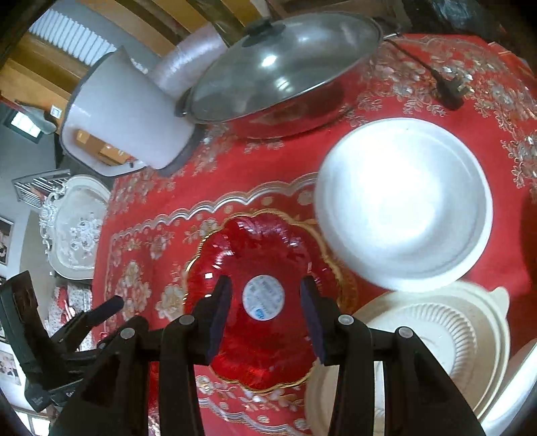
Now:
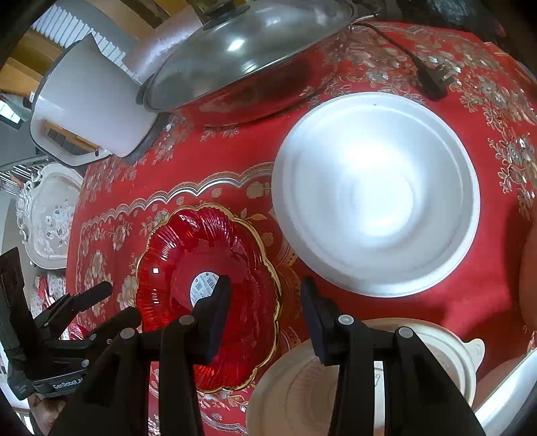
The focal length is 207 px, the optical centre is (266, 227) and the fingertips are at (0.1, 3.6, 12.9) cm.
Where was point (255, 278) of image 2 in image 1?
[318, 277]
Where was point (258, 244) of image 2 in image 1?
[319, 245]
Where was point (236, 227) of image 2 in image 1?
[295, 231]
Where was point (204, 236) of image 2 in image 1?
[260, 241]
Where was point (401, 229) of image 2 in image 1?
[425, 236]
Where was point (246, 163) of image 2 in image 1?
[294, 173]
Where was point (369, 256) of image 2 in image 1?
[399, 259]
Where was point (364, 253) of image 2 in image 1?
[395, 257]
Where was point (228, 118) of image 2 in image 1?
[273, 131]
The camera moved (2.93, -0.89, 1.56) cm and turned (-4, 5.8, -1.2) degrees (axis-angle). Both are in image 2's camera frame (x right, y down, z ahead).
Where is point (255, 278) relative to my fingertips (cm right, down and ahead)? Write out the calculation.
In image 1: (318, 277)
Lens distortion: small
Without the rotation = (318, 277) rotated by (4, -5.8, 1.2) degrees = (295, 262)
Parallax in x = 295 - 255 = 40 px
Pixels from centre = 295 - 266 = 29 px
Depth = (focal length * move right - pixels from centre * move ahead) / parallax = (207 * 2.93 - 29 * 1.56) / 40 = (606.51 - 45.24) / 40 = 561.27 / 40 = 14.0 cm
Right of the camera = (x - centre x) * depth / focal length = (255 - 266) * 14.0 / 207 = -0.7 cm
Down from the camera = (y - centre y) * depth / focal length = (278 - 227) * 14.0 / 207 = 3.4 cm
Offset = (right, down, depth) - fingertips = (-0.7, 3.4, 14.0) - (0.1, 3.6, 12.9) = (-0.8, -0.2, 1.1) cm
Is that point where the fingertips would close? maybe
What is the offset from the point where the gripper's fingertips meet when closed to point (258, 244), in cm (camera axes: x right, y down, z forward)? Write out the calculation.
In image 1: (319, 245)
Lens distortion: small
Without the rotation = (319, 245) rotated by (4, -5.8, 1.2) degrees = (297, 231)
Parallax in x = 297 - 258 = 39 px
Pixels from centre = 297 - 266 = 31 px
Depth = (focal length * move right - pixels from centre * move ahead) / parallax = (207 * 2.93 - 31 * 1.56) / 39 = (606.51 - 48.36) / 39 = 558.15 / 39 = 14.3 cm
Right of the camera = (x - centre x) * depth / focal length = (258 - 266) * 14.3 / 207 = -0.6 cm
Down from the camera = (y - centre y) * depth / focal length = (244 - 227) * 14.3 / 207 = 1.2 cm
Offset = (right, down, depth) - fingertips = (-0.6, 1.2, 14.3) - (0.1, 3.6, 12.9) = (-0.7, -2.4, 1.4) cm
Is that point where the fingertips would close? no
